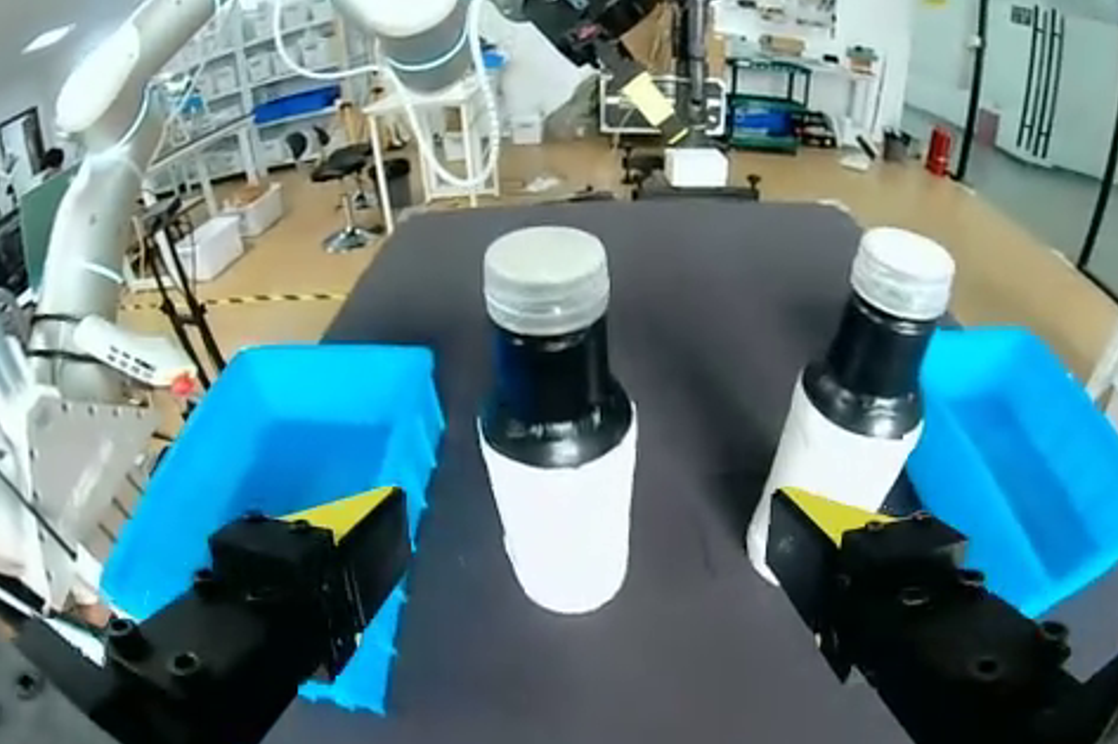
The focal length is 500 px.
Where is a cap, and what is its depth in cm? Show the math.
Pixel: (547, 275)
Opposite edges: (485, 282), (608, 282)
Span in the image = 608 - 485 = 123 px
Actual span ~ 3.7 cm
Distance from the camera = focal length * actual span / span in the image = 500 * 3.7 / 123 = 15.0 cm
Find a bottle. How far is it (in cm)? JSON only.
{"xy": [852, 435], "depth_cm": 18.1}
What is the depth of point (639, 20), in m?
0.405
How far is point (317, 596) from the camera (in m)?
0.062
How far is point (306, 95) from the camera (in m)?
3.263
